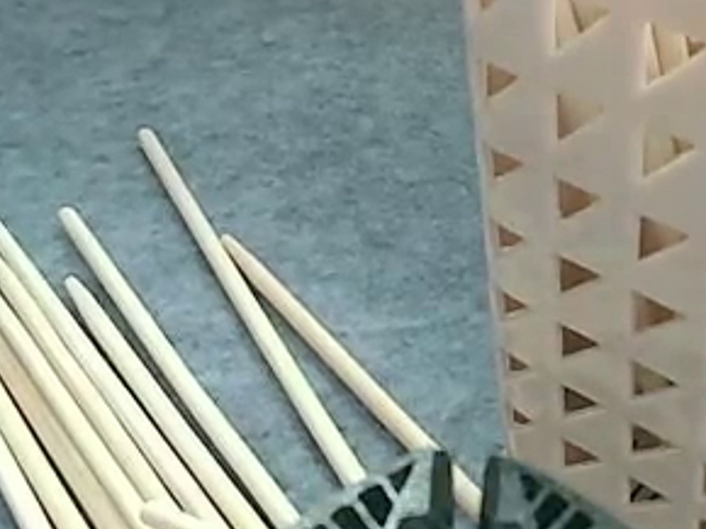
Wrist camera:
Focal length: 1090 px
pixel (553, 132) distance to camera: 17 centimetres.
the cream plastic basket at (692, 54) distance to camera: 14 centimetres.
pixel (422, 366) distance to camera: 28 centimetres.
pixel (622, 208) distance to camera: 16 centimetres.
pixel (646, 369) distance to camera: 18 centimetres.
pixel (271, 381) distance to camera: 28 centimetres.
